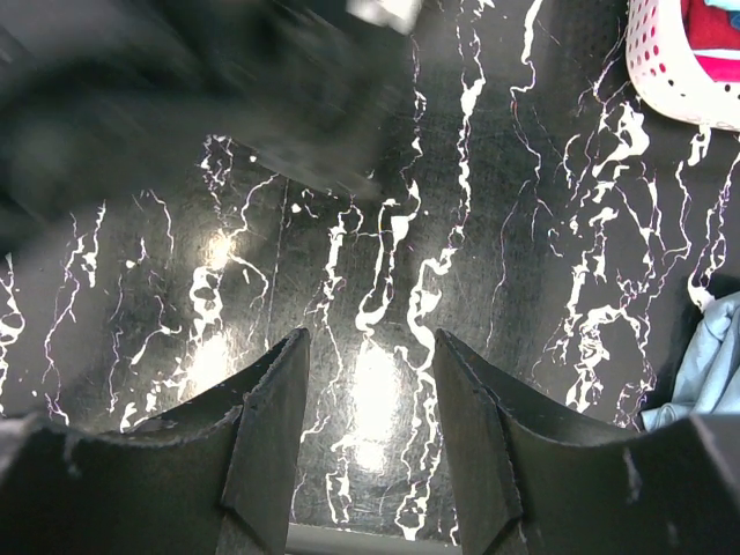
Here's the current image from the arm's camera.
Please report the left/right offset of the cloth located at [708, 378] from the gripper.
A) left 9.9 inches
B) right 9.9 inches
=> B
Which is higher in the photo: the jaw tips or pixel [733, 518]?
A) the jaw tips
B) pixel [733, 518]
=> A
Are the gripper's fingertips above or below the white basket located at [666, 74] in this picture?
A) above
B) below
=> B
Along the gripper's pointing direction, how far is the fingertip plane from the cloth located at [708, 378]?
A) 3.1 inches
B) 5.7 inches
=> A
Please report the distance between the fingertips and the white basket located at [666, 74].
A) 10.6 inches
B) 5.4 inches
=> A
